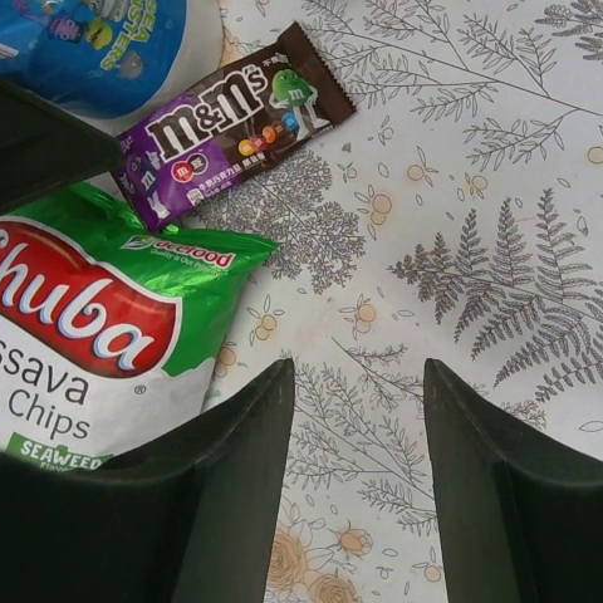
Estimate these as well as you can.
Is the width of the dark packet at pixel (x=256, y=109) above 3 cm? yes
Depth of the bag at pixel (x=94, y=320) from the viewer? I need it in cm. roughly 24 cm
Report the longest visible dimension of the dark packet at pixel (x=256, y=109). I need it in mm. roughly 132 mm
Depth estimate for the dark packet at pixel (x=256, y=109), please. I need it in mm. roughly 268 mm
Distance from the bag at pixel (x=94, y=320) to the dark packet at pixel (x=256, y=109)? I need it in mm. roughly 139 mm
